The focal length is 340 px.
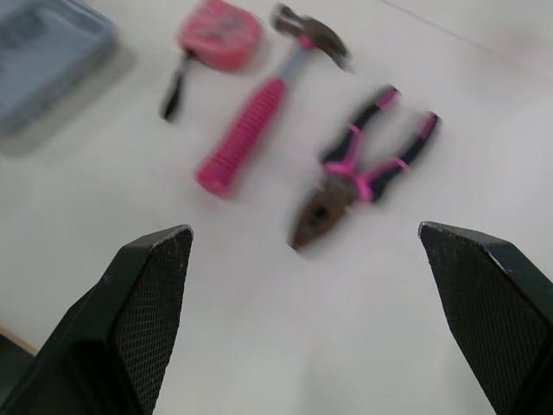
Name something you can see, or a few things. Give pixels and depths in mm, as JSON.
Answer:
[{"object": "pliers", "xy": [343, 183], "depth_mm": 213}]

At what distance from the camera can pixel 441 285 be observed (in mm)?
91

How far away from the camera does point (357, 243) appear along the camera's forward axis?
0.702 ft

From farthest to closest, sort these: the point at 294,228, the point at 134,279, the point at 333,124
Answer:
the point at 333,124 → the point at 294,228 → the point at 134,279

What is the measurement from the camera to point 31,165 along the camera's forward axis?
20.5 centimetres

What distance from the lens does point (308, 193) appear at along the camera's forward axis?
22.4 cm

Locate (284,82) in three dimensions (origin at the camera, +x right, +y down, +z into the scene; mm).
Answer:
(5, -98, 260)

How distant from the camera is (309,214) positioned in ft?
0.672

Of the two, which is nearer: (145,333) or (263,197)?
(145,333)

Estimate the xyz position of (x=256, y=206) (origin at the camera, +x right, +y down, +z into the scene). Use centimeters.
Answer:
(-1.4, -0.2, 21.6)

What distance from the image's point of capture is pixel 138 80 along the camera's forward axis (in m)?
0.244

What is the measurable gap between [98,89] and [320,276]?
198 mm

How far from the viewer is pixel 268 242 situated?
207 millimetres

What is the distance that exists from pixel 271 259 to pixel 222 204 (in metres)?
0.047

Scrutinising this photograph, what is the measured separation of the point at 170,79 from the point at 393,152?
0.565 feet

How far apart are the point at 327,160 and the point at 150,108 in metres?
0.128

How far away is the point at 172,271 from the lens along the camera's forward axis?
85mm

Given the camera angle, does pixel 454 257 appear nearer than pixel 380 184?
Yes
